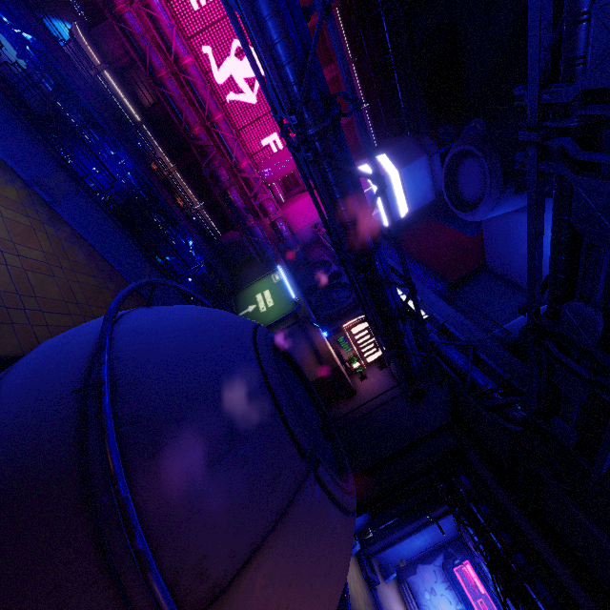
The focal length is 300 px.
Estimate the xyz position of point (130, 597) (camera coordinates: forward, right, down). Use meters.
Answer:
(3.03, -1.74, 2.90)

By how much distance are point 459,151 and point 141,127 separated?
102 feet

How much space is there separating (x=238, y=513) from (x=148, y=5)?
1519 inches

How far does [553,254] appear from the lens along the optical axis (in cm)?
644

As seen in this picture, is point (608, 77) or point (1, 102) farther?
point (1, 102)

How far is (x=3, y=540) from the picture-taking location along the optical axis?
3.07 meters

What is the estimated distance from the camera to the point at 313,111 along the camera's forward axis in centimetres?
888

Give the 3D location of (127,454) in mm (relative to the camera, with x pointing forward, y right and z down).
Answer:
(3518, -2050, 1720)

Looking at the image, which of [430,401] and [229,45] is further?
[229,45]

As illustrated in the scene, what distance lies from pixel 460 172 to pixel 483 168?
2240mm

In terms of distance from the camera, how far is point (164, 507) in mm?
3365

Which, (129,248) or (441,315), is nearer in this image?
(129,248)

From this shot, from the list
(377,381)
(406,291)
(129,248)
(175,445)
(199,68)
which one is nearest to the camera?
(175,445)

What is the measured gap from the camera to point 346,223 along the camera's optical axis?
11297 millimetres

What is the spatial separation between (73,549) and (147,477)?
0.83 metres

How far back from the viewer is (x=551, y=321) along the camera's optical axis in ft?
23.5

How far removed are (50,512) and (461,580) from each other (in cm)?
3589

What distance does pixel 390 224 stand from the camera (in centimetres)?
1161

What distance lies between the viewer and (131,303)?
12188 mm

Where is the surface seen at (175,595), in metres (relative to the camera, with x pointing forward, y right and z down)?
(3.17, -1.34, 3.02)

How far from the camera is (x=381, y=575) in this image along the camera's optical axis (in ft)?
80.5

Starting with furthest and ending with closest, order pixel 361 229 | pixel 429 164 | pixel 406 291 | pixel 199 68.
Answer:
pixel 429 164 → pixel 199 68 → pixel 406 291 → pixel 361 229

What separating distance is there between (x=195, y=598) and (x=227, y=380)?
2.35 meters
